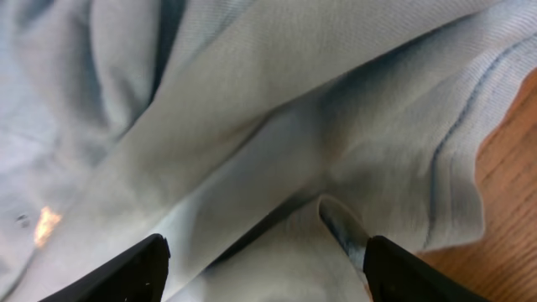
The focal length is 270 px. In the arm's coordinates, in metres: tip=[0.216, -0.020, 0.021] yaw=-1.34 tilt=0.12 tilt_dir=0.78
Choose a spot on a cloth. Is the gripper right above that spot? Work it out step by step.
Cloth: at (361, 92)
Spot straight below the gripper: (269, 210)
Error right in the image: about 0.033 m
Error up in the image: about 0.051 m
Image right, in the arm's axes = (cos(yaw), sin(yaw)) = (cos(-1.34), sin(-1.34)) = (0.229, -0.973)
Image up, in the arm's axes = (-sin(yaw), cos(yaw)) = (0.973, 0.229)
Move = error right * image right + error up * image up = 0.033 * (0.229, -0.973) + 0.051 * (0.973, 0.229) = (0.057, -0.020) m
Goal = tip + move = (0.216, -0.020) + (0.057, -0.020) = (0.273, -0.040) m
Distance to move = sqrt(0.057^2 + (-0.020)^2) = 0.060 m
Lined up (within 0.02 m)? 0.060 >= 0.02, so no
